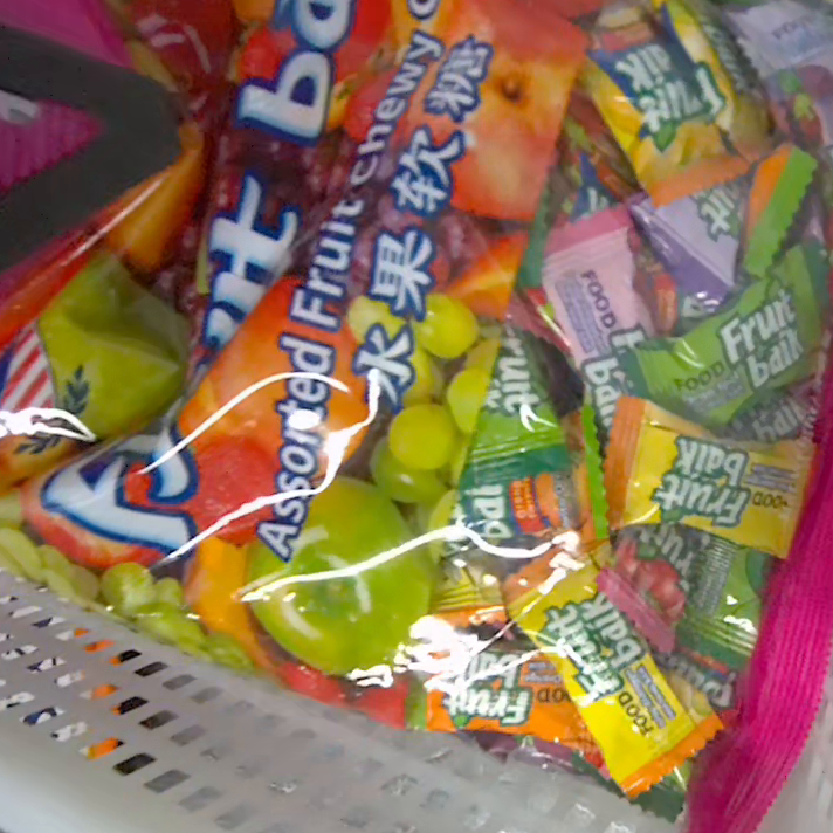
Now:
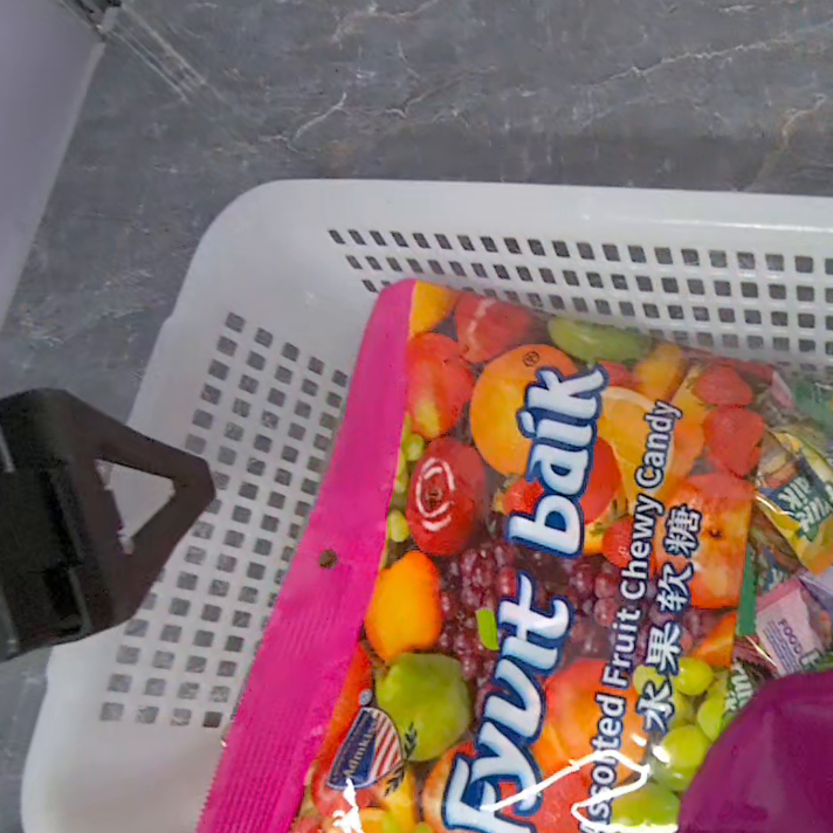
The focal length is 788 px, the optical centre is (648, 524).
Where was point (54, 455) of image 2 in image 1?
moved
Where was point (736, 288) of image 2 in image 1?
out of view
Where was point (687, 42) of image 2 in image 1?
out of view
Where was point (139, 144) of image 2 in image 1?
out of view
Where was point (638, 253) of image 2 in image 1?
out of view
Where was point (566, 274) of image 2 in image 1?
out of view
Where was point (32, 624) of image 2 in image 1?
moved
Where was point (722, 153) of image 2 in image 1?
out of view
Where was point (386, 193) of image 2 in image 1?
out of view
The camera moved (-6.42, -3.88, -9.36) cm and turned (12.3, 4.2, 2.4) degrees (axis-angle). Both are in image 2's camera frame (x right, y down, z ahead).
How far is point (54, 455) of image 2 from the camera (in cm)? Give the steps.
Match in image 1: it moved, so can't triangulate
Depth: about 20.8 cm
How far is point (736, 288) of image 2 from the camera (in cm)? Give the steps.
Match in image 1: out of view, so can't triangulate
Depth: about 28.0 cm
